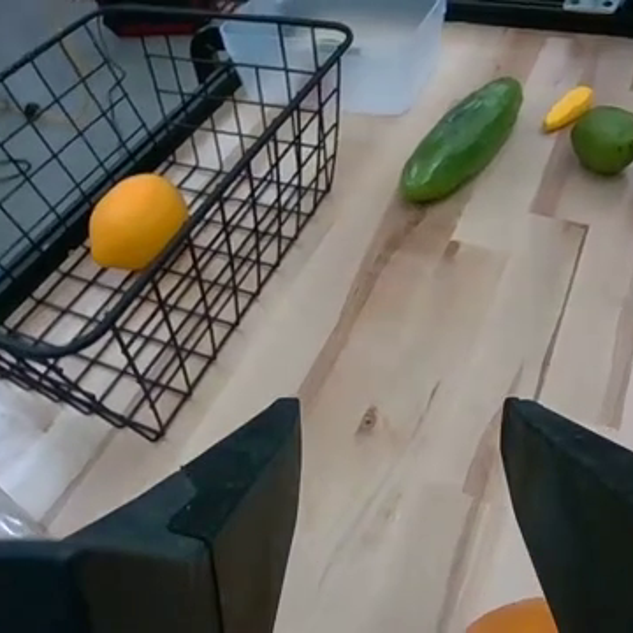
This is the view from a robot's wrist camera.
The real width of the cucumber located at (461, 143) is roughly 1.9 inches.
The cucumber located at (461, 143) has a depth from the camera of 16.7 inches.
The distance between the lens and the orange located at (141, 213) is 15.2 inches.
